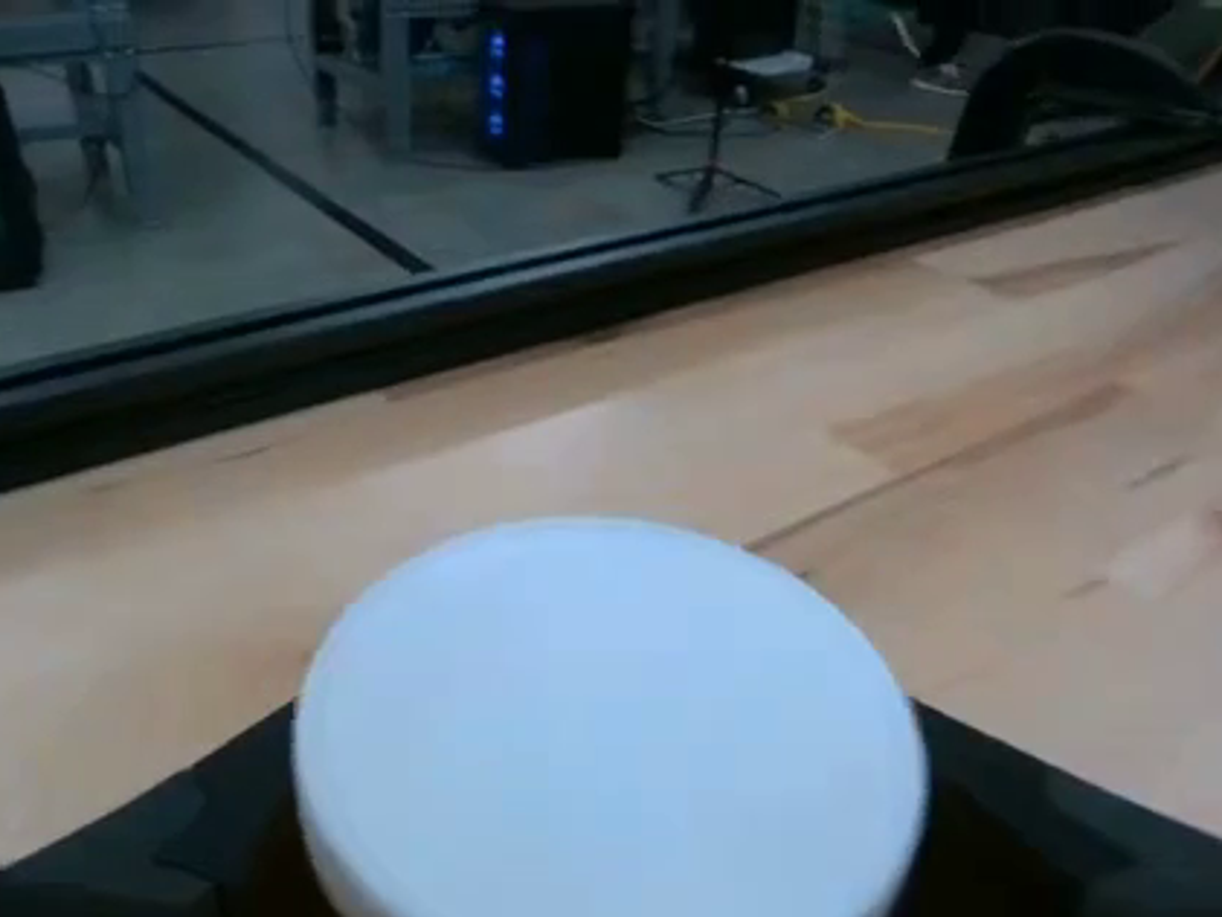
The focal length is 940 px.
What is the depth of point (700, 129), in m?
3.333
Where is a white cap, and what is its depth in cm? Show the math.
Location: (613, 773)
Edges: (297, 782), (924, 782)
Span in the image = 924 - 297 = 627 px
Real span ≈ 4.3 cm
Distance = focal length · real span / span in the image = 940 · 4.3 / 627 = 6.4 cm
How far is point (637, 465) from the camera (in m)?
0.216
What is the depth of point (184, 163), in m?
2.860
